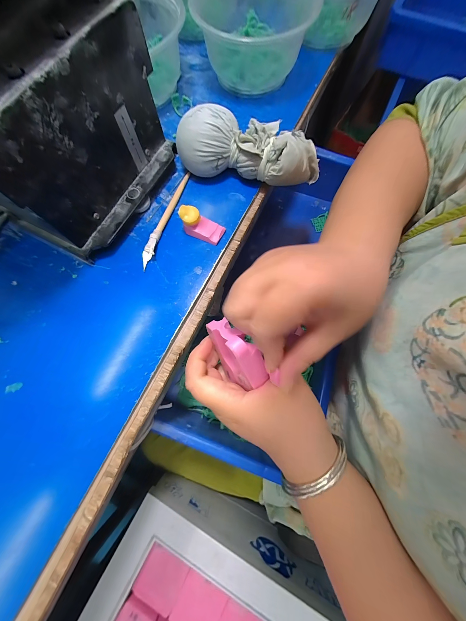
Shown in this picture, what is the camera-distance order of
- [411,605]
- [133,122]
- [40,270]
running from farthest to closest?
1. [40,270]
2. [133,122]
3. [411,605]

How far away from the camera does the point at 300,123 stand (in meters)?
0.268

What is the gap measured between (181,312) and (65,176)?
0.132 metres

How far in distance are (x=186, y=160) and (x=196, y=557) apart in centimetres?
46.6

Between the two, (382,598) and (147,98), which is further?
(147,98)

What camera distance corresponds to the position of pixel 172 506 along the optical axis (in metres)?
0.291

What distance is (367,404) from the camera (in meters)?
0.195

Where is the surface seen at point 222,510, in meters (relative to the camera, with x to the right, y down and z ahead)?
(-0.017, 0.320, 0.346)

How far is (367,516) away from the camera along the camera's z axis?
163 millimetres

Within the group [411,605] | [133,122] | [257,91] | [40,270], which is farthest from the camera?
[257,91]

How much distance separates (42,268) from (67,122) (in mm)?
132

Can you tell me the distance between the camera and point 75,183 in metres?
0.170

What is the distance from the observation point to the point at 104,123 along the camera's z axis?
0.166 metres

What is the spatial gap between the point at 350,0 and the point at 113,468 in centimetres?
52.6

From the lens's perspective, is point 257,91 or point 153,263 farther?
point 257,91

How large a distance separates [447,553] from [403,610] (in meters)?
0.063

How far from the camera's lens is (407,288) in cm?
17.7

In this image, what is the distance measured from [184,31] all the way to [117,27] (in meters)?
0.238

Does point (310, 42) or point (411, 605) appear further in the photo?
point (310, 42)

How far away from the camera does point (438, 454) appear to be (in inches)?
5.43

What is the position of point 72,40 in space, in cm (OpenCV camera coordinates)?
(-9.6, -16.2, 13.0)

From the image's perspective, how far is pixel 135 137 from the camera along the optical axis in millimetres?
198

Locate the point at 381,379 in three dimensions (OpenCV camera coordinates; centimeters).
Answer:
(12.4, 5.8, 18.2)
